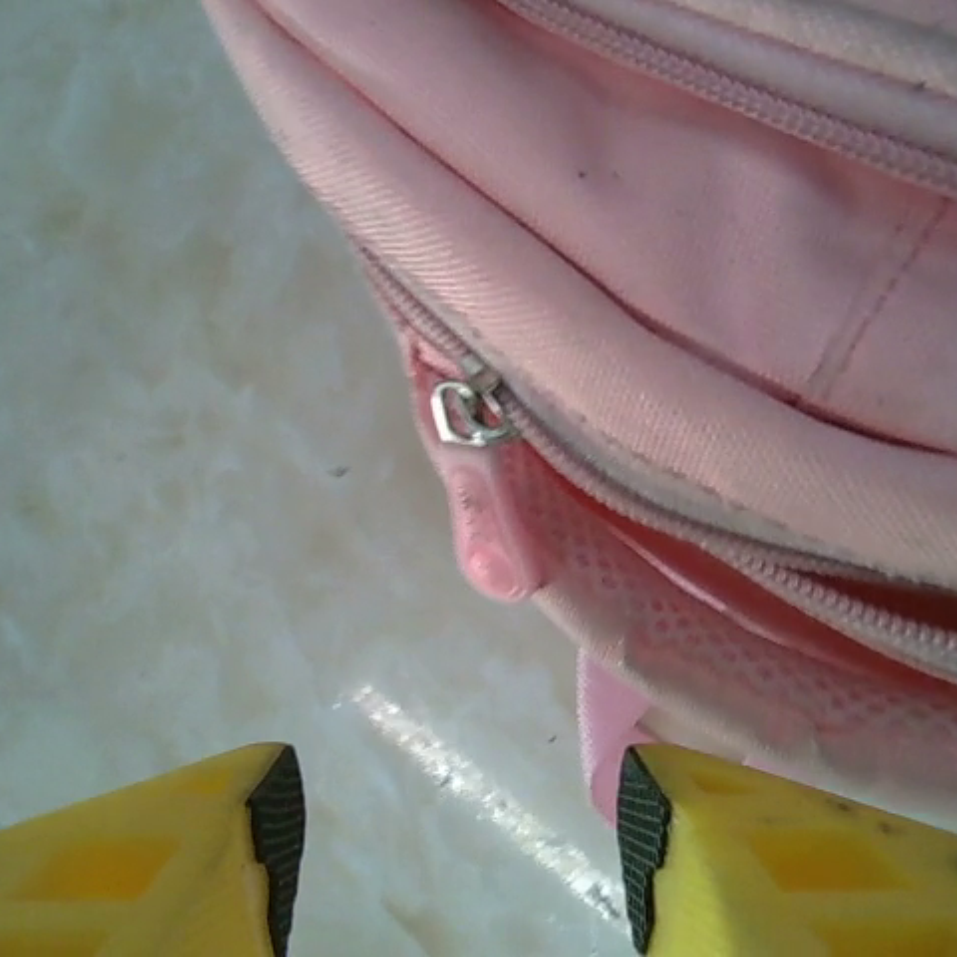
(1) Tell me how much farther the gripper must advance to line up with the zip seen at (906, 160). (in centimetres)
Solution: About 2 centimetres
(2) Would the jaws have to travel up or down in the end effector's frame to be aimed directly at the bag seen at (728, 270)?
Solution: Up
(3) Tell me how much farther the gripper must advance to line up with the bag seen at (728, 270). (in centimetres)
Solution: About 2 centimetres
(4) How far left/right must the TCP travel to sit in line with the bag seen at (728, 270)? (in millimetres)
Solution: Right by 30 millimetres
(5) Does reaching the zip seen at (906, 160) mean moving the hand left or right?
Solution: Right
